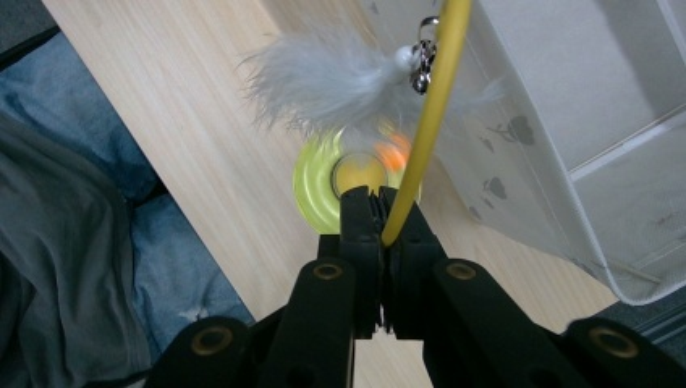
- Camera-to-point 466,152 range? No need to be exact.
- 29 centimetres
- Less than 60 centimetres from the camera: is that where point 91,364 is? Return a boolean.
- True
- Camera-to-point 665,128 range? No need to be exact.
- 37 centimetres
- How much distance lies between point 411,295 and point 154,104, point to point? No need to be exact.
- 39 centimetres
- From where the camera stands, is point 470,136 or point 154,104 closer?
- Point 470,136
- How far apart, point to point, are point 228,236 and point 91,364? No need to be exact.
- 24 centimetres
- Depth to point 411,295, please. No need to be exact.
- 8 centimetres
